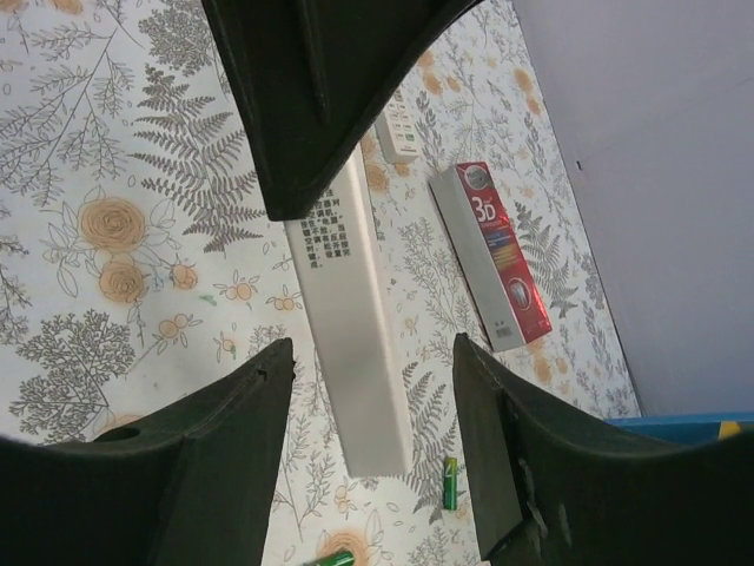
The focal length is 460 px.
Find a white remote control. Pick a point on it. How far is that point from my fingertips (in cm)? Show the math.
Where the fingertips would meet: pixel (373, 348), depth ≈ 14.9 cm
White remote control: pixel (396, 130), depth ≈ 46.3 cm
Forward = object depth − fingertip depth = 46.3 − 14.9 = 31.4 cm
Right of the fingertips ≈ 2.0 cm
Down from the fingertips ≈ -17.7 cm
Distance = √(forward² + right² + down²) = √(31.4² + 2.0² + (-17.7)²) = 36.1 cm
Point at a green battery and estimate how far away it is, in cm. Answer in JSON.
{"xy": [451, 465], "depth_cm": 40.5}
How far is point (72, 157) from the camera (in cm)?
30.8
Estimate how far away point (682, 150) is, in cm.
58.4
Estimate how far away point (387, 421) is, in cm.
18.5
